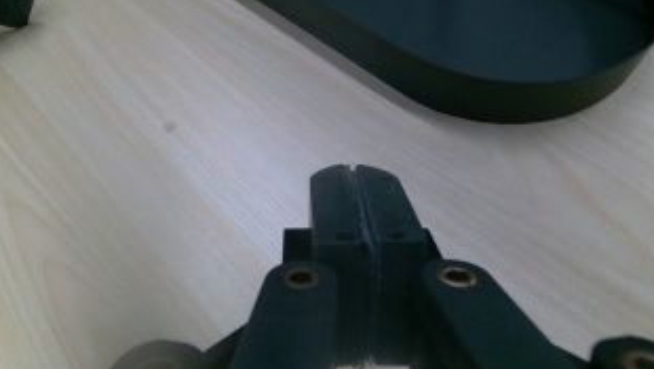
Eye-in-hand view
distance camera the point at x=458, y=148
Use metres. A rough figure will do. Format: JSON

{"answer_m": 0.21}

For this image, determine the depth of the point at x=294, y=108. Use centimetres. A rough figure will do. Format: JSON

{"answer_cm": 23}

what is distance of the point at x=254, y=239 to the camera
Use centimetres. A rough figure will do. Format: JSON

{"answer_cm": 19}

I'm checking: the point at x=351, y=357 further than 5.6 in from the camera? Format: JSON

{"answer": false}

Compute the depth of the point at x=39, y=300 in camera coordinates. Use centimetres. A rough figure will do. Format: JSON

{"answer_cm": 19}

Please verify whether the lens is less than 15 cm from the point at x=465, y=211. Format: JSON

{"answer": false}

